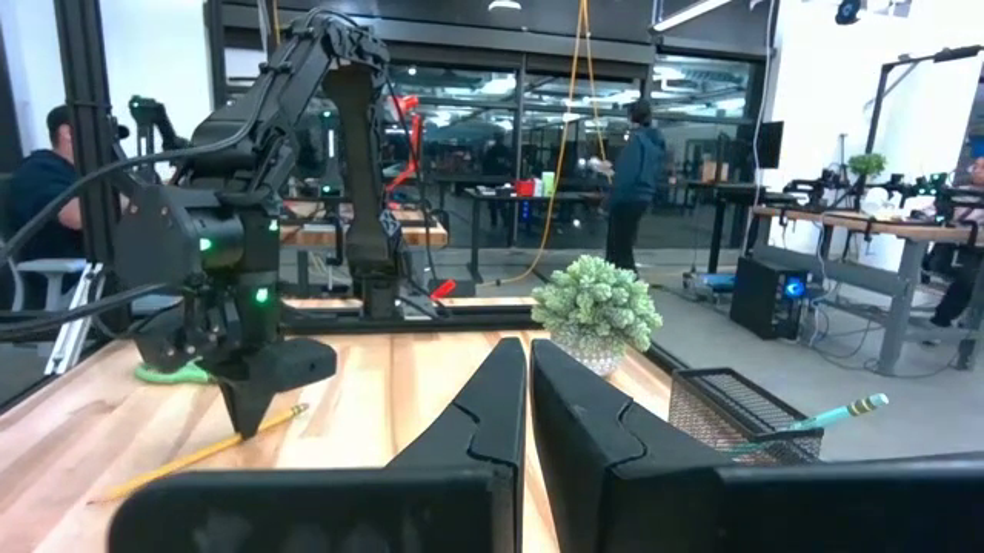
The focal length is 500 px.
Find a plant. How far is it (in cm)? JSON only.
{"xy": [592, 307], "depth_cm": 56.4}
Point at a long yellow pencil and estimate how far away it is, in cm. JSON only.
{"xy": [206, 452], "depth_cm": 43.0}
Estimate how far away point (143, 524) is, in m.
0.035
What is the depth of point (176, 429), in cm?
46.4
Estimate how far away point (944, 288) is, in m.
2.994
